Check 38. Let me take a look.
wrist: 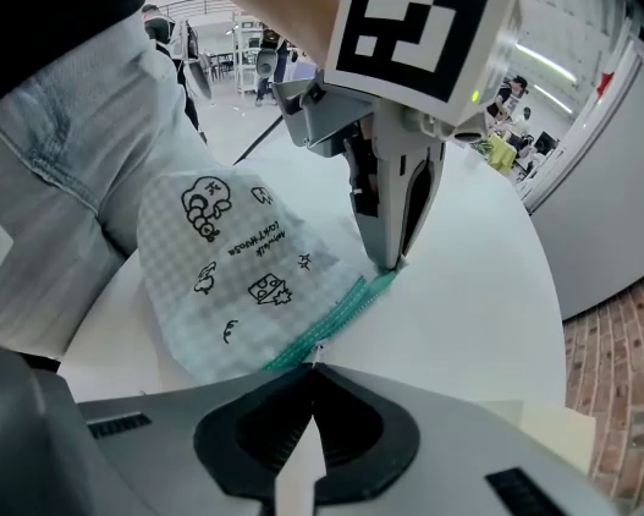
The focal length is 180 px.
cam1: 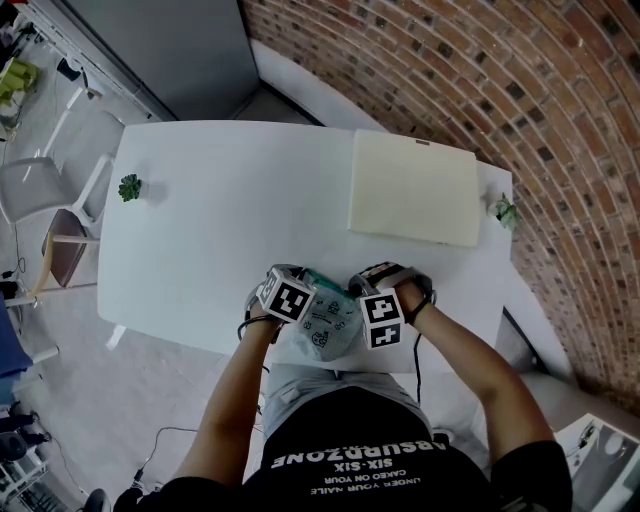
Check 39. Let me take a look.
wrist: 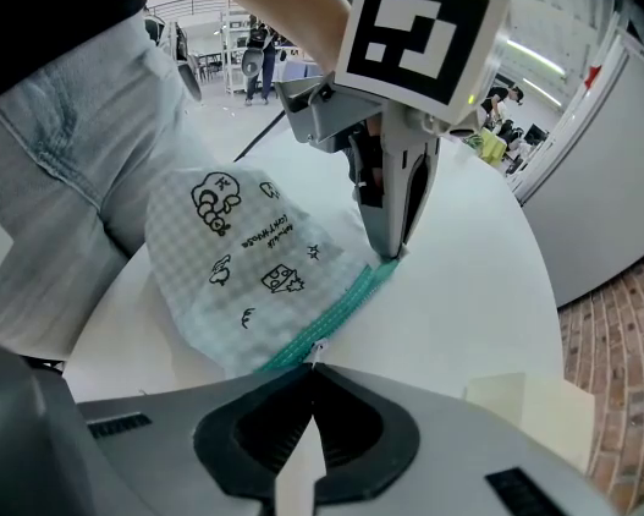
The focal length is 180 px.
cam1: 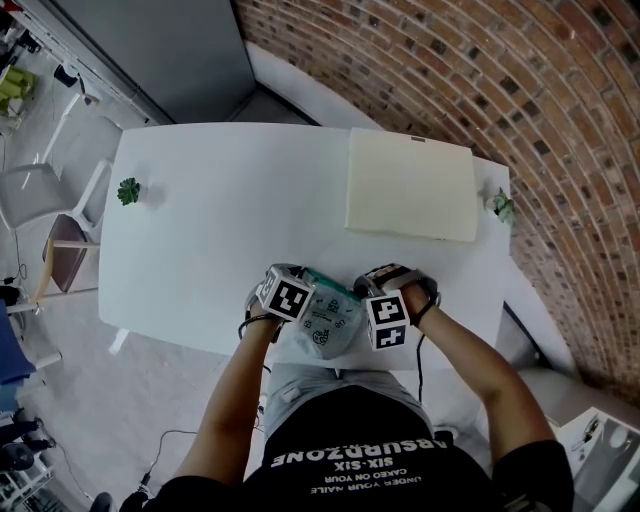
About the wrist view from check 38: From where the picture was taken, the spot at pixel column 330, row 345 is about 13.0 cm away.
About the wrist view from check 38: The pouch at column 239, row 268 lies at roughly 11.4 cm from the camera.
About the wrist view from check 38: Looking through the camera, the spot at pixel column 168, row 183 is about 10.4 cm away.
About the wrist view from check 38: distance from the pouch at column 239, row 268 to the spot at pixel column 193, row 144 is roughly 19.7 cm
